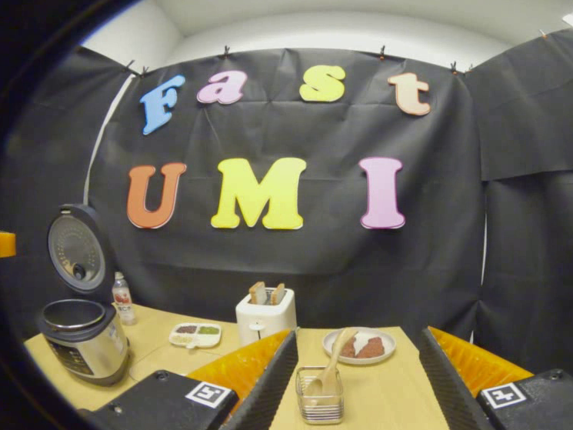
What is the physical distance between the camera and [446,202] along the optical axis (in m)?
0.828

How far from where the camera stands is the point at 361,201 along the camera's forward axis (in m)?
0.880

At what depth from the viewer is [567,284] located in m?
0.340

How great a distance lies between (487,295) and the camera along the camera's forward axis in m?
0.700

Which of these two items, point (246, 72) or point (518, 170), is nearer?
point (518, 170)

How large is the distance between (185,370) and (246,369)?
0.536m

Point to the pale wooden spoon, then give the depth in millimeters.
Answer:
(331,363), 351 millimeters

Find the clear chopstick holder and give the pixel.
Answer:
(320, 405)

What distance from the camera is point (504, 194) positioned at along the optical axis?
26.66 inches

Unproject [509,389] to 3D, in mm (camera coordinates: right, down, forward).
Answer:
(74, 72, 39)

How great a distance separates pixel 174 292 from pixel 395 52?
68.44 inches

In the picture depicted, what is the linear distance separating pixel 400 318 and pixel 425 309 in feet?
0.364

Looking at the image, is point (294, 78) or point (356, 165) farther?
point (294, 78)

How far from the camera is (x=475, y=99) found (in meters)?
0.842

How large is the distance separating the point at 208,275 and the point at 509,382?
97.5cm

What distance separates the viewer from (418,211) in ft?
2.800

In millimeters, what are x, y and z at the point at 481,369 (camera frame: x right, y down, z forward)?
(82, 81, 65)

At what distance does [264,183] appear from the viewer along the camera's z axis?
959 millimetres

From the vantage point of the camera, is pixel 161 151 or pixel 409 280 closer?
pixel 409 280
